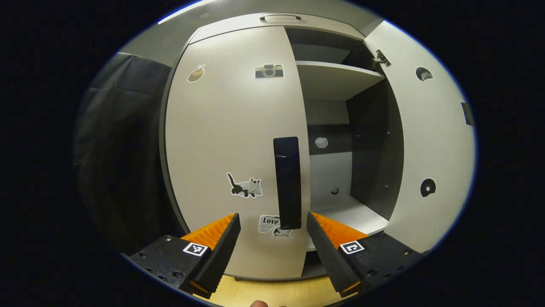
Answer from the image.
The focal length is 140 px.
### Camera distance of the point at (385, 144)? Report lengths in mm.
Approx. 285 mm

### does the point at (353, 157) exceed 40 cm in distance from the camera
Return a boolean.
True

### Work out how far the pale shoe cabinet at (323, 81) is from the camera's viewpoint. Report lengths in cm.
Approx. 29.8 cm

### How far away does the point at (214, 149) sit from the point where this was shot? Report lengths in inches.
Approx. 7.8 in

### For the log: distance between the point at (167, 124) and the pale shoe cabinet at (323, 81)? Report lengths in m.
Approx. 0.388 m

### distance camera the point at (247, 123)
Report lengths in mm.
Approx. 193 mm

